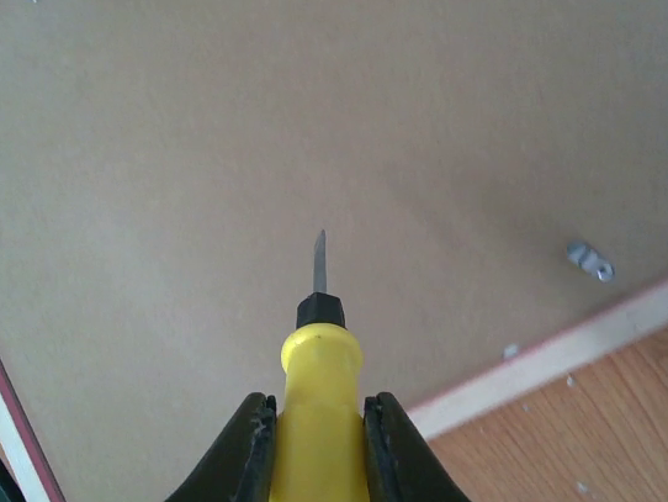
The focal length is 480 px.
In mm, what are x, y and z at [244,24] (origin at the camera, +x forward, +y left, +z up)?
(239, 45, 114)

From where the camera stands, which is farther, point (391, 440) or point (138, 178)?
point (138, 178)

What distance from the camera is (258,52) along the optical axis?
0.781 feet

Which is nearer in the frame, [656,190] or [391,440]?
[391,440]

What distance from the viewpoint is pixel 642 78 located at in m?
0.211

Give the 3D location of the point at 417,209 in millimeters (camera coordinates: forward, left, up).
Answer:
(228, -39, 20)

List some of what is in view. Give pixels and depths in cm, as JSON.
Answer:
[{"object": "screwdriver", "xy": [313, 471], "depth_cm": 8.1}]

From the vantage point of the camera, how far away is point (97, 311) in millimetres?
255

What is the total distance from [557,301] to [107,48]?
261 millimetres

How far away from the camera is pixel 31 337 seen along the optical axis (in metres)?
0.263

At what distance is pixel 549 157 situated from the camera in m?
0.219

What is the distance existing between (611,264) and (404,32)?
141mm

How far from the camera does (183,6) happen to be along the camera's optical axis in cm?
24.5

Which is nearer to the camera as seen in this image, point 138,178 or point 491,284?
point 491,284

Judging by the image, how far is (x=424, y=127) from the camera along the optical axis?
0.739 feet

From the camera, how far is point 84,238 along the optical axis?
25.5 centimetres

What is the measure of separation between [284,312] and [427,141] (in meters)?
0.107

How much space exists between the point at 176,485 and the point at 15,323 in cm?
12.9
